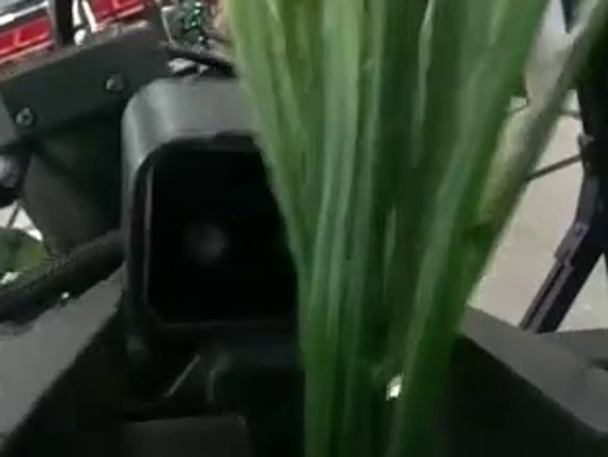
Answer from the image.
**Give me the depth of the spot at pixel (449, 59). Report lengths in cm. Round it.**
8 centimeters

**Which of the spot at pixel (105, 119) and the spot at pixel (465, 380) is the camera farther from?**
the spot at pixel (105, 119)

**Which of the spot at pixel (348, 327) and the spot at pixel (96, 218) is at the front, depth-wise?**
the spot at pixel (348, 327)

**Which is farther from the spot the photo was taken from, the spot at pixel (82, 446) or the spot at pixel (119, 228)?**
the spot at pixel (119, 228)

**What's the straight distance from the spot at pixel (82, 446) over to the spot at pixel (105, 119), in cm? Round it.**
11 centimeters

